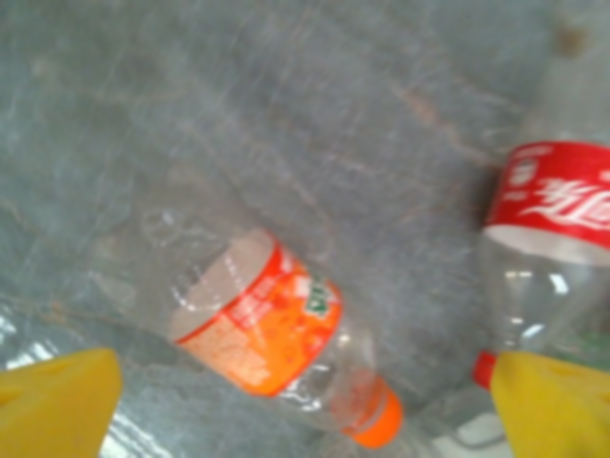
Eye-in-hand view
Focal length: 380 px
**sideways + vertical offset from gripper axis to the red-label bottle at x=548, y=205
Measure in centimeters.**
In the plane perpendicular to the gripper's axis, the tool must move to align with the red-label bottle at x=548, y=205 by 11.4 cm right and 0.6 cm up.

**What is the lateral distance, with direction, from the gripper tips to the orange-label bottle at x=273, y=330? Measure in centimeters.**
The lateral shift required before the jaws line up with the orange-label bottle at x=273, y=330 is 1.2 cm left.

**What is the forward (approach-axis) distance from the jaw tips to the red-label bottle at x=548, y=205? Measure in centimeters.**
Depth-wise, along the approach, the red-label bottle at x=548, y=205 lies in front of the fingers by 9.5 cm.

